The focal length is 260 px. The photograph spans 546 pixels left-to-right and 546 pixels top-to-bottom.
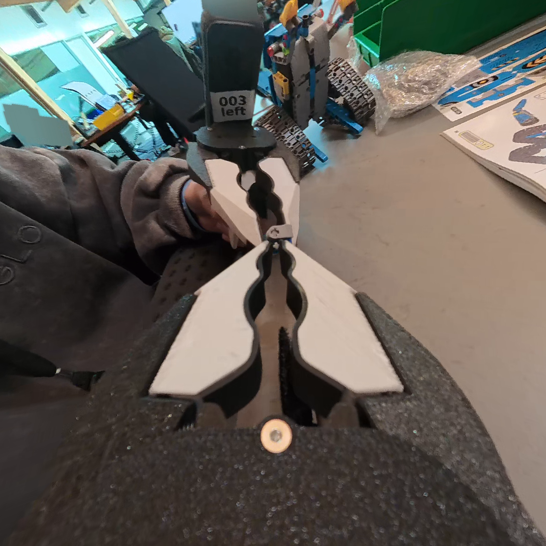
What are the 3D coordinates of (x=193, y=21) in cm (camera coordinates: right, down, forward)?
(-126.7, -403.5, 414.5)

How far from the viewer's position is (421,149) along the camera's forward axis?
0.289 metres

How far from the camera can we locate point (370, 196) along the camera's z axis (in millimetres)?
281

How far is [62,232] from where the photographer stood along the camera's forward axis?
0.370 meters

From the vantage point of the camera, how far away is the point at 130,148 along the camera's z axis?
3294mm

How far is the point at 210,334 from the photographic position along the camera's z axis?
8.0cm

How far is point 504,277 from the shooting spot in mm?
172

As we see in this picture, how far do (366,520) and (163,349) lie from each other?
0.195ft

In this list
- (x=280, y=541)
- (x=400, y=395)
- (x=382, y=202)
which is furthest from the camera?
(x=382, y=202)

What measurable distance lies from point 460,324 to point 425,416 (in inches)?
5.53

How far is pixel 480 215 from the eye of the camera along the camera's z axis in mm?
207

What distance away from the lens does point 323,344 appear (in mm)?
75

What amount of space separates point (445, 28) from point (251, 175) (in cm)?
37.2

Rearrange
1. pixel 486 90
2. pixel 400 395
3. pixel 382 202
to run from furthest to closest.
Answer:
pixel 486 90 → pixel 382 202 → pixel 400 395

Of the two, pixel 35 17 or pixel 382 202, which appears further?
pixel 35 17

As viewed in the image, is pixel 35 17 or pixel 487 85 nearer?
pixel 487 85

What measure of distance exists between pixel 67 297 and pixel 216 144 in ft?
0.911

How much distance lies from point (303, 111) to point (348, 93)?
0.067 meters

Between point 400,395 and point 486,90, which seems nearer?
point 400,395

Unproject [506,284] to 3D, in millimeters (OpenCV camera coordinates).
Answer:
(155, 7, 169)

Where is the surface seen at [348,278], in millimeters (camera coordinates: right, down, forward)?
(68, 4, 230)

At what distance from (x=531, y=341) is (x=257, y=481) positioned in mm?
181

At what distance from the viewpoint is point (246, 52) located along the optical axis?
0.196 m
